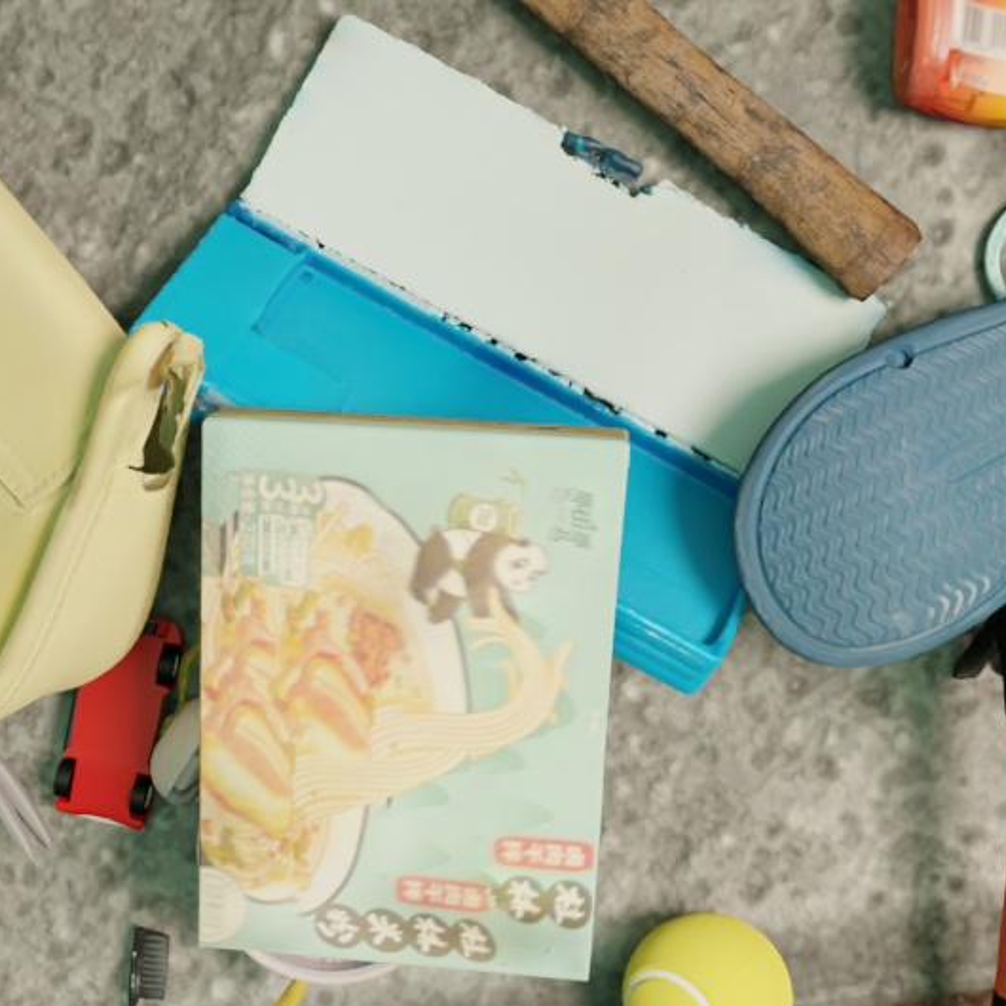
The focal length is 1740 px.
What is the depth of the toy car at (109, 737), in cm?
70.3
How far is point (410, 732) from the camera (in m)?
0.590
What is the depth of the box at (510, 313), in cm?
66.3
